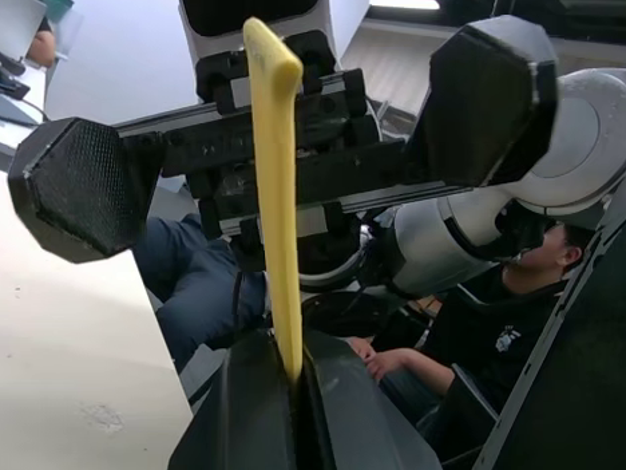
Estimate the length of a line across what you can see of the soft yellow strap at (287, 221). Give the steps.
Real size: about 4.6 cm
Endpoints: (270, 30), (301, 368)
Apparent size = sqrt((301 - 270)^2 + (368 - 30)^2) = 339 px
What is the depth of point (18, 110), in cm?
96.3
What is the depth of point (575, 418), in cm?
20.2
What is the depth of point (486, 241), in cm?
27.2
